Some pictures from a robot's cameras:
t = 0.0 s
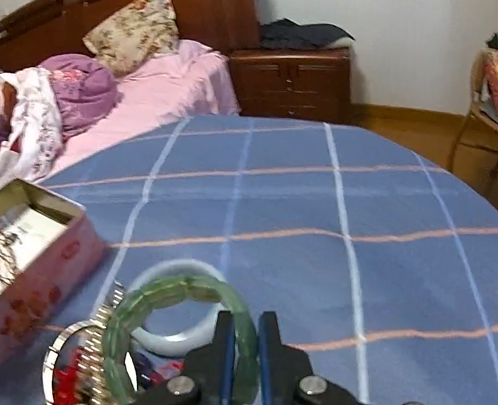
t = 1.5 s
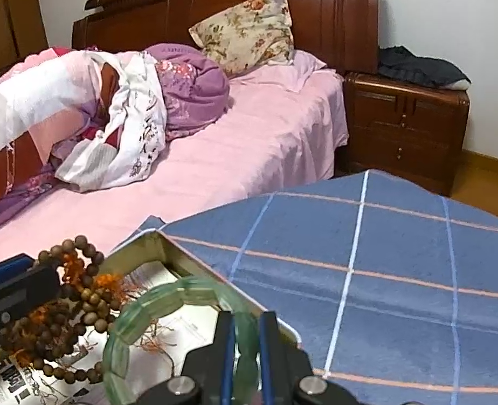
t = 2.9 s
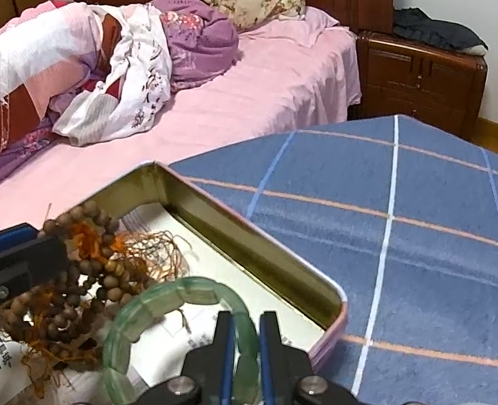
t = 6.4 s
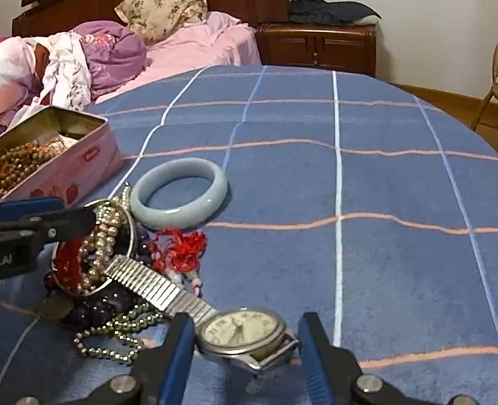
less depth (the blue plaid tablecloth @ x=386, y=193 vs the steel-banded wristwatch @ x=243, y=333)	steel-banded wristwatch
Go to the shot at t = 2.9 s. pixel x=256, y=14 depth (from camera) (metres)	1.14
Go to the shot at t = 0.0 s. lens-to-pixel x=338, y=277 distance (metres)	0.21
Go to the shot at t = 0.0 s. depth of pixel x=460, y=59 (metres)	1.44
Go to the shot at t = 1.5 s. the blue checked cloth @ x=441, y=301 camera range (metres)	0.22
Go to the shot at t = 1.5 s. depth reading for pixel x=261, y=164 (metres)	0.77
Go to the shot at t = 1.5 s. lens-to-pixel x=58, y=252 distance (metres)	0.14
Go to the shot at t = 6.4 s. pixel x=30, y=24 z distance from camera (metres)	1.73
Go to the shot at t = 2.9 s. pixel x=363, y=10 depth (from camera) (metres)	1.16
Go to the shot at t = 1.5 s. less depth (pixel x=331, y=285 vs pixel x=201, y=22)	pixel x=331, y=285
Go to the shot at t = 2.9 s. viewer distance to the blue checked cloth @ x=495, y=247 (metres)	0.18
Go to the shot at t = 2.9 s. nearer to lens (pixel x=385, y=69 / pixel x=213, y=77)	pixel x=213, y=77
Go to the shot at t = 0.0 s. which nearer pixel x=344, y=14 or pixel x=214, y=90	pixel x=214, y=90
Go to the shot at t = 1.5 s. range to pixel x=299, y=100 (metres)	1.08
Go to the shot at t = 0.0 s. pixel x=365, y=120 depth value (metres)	1.73
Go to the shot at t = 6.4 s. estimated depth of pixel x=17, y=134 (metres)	0.32
